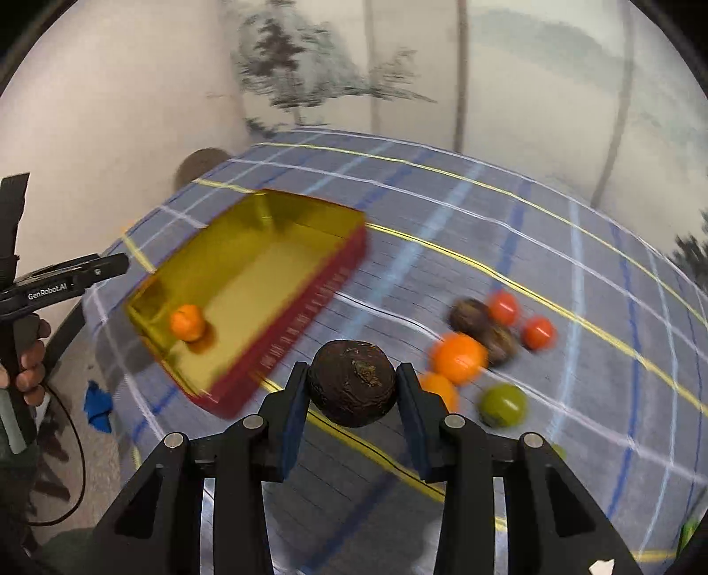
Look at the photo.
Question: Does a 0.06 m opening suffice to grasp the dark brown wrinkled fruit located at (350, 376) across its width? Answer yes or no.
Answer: Yes.

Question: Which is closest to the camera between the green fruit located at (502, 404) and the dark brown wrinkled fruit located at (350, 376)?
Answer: The dark brown wrinkled fruit.

